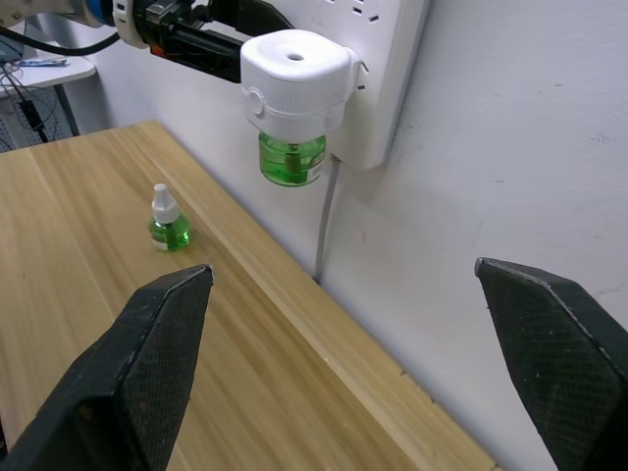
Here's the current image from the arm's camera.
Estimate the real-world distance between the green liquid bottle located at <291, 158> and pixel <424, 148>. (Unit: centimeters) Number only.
9
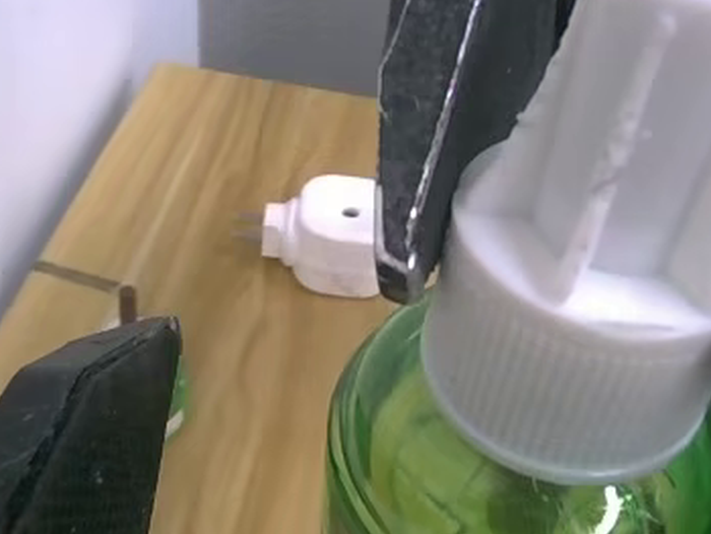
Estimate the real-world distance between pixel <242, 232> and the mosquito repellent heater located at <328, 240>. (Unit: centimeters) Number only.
7
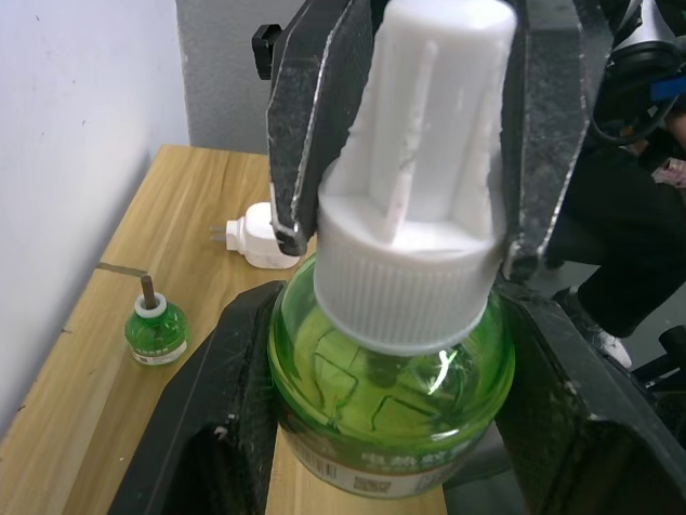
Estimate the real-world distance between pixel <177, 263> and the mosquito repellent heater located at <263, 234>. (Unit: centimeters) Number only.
9
